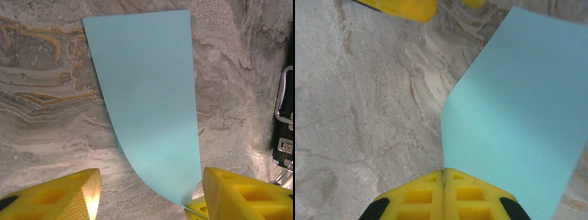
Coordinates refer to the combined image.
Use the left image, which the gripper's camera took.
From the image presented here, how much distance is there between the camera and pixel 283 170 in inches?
18.82

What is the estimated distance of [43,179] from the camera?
0.120 meters

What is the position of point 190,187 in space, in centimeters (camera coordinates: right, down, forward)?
(5.3, 9.9, 22.8)

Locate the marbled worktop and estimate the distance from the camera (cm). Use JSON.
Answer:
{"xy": [41, 115], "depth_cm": 11.3}

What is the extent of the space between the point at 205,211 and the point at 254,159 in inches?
9.41

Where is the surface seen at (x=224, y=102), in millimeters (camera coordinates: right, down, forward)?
(99, -10, 235)

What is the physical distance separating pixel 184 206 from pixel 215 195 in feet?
0.317

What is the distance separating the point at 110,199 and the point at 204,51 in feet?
0.568

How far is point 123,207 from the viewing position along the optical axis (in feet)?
0.555

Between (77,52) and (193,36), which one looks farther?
(193,36)

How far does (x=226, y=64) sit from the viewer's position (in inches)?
8.69

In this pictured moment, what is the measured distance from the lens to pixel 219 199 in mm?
73

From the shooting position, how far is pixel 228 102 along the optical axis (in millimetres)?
241

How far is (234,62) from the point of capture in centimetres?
23.1

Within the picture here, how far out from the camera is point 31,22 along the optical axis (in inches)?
3.94

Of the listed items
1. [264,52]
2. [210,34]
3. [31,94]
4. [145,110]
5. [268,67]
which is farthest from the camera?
[268,67]

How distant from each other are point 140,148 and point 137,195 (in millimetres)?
50

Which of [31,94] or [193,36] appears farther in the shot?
[193,36]
